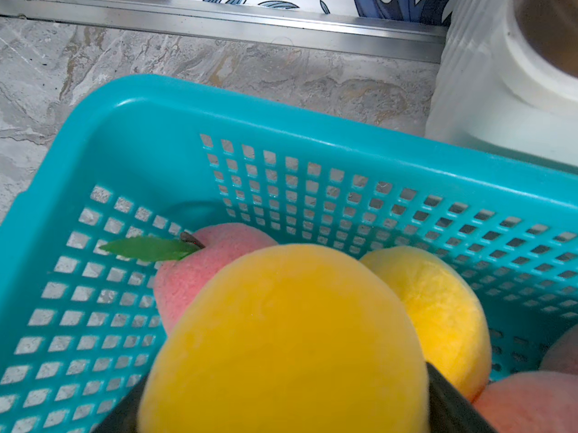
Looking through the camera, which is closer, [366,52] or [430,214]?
[430,214]

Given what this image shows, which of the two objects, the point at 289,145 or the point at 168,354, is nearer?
the point at 168,354

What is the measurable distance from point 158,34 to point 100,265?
0.218 meters

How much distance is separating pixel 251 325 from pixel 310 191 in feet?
0.289

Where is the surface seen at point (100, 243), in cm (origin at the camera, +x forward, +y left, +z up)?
(14.9, 9.0, -1.2)

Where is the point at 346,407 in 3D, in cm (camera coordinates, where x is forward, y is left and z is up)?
(6.7, -1.2, -3.9)

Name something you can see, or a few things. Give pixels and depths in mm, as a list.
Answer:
- yellow peach (281, 365): 69 mm

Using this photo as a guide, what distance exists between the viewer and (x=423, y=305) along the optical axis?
0.127m

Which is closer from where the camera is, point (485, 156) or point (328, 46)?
point (485, 156)

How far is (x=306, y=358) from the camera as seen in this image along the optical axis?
70mm

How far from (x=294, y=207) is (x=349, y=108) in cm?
12.0

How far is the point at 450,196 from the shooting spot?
0.122 metres

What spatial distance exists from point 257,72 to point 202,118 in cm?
15.1

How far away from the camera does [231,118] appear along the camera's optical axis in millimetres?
128

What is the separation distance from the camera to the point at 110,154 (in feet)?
0.464

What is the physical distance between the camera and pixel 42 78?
272 millimetres

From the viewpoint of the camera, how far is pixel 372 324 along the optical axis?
0.076 m

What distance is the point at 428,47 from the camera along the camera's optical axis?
26.1 cm
